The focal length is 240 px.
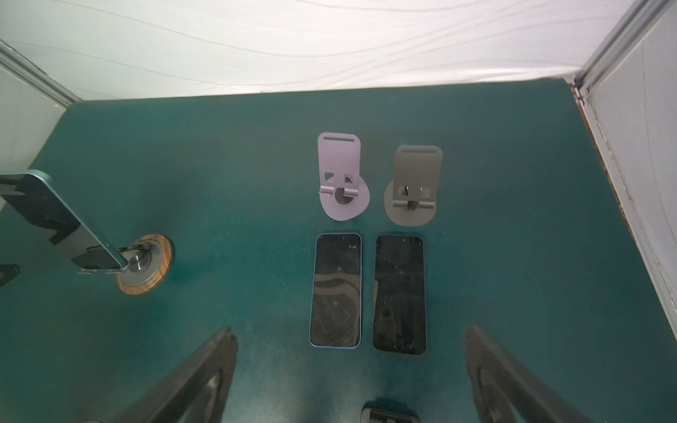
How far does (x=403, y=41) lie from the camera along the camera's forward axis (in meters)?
0.440

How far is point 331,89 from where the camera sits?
539 mm

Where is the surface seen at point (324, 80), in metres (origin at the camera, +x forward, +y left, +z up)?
(0.521, 0.052, 0.258)

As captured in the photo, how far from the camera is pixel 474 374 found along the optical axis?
0.088 meters

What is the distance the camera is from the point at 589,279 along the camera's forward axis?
32.0 cm

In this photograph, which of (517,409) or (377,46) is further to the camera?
(377,46)

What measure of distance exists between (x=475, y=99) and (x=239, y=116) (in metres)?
0.484

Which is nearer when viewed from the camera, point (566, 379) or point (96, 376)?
point (566, 379)

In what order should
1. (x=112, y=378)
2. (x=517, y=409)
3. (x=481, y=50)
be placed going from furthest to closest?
(x=481, y=50)
(x=112, y=378)
(x=517, y=409)

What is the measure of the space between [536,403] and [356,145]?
0.288 meters

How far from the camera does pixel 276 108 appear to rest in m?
0.513

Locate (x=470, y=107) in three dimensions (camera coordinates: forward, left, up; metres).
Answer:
(0.452, -0.231, 0.175)

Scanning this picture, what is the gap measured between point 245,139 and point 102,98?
1.506 ft

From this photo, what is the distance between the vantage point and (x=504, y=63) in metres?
0.459

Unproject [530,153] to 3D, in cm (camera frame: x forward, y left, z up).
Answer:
(40.2, -30.5, 8.4)

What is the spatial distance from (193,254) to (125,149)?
320 millimetres

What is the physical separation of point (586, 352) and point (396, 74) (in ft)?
1.673

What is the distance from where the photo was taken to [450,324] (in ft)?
1.044

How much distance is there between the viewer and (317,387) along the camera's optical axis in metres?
0.307

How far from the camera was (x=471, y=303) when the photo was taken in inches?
12.79

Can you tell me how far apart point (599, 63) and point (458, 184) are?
0.340m

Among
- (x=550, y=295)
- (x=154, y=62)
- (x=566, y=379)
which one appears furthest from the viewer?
(x=154, y=62)

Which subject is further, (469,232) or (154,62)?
(154,62)
